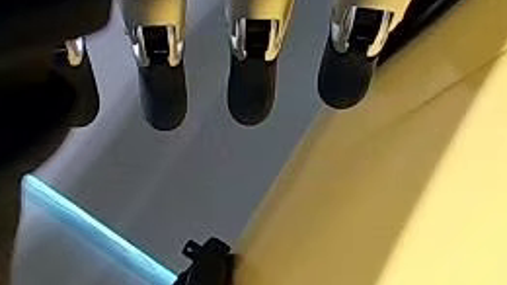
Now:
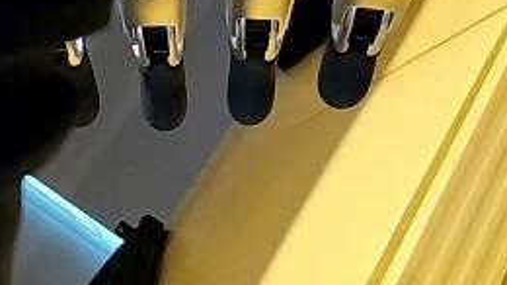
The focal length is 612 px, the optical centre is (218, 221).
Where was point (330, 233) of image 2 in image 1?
[471, 217]
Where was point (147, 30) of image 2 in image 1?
on the gripper
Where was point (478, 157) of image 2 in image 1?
out of view
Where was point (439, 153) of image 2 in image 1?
out of view
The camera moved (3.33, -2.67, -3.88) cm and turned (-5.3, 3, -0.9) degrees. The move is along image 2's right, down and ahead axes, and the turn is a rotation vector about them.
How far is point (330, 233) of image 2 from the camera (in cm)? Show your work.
Match in image 1: (471, 217)
Lens distortion: small
With the camera's turn undone = (471, 217) rotated by (5.3, -3, 0.9) degrees = (436, 165)
Parallax in x = 436 − 330 = 106 px
Pixels from centre = 436 − 218 = 218 px
Depth = (focal length × move right − pixels from centre × move ahead) ÷ parallax = (612 × 3.33 − 218 × (-3.88)) ÷ 106 = (2037.96 − (-845.84)) ÷ 106 = 2883.8 ÷ 106 = 27.2 cm
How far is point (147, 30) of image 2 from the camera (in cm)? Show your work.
Match in image 1: it moves with the camera, so can't triangulate
Depth ≈ 15.2 cm
